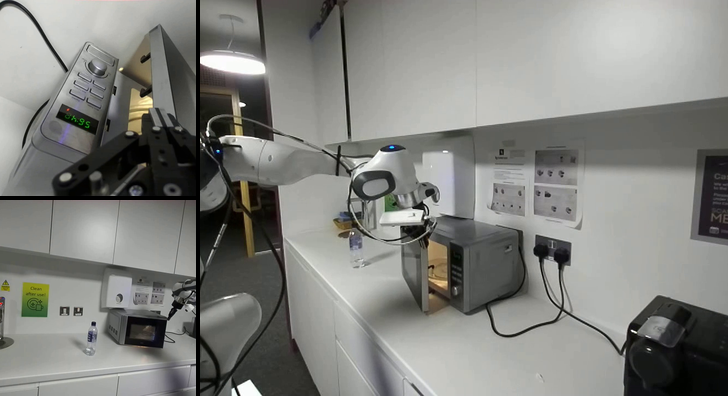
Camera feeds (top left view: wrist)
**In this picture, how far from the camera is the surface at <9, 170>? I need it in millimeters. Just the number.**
464

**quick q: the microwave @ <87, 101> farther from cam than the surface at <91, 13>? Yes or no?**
No.

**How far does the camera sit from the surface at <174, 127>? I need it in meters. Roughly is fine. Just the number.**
0.12

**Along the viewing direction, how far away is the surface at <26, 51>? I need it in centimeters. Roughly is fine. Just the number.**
45

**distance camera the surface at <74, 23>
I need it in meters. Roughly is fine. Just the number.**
0.38

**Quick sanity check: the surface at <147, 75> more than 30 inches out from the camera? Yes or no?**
No.

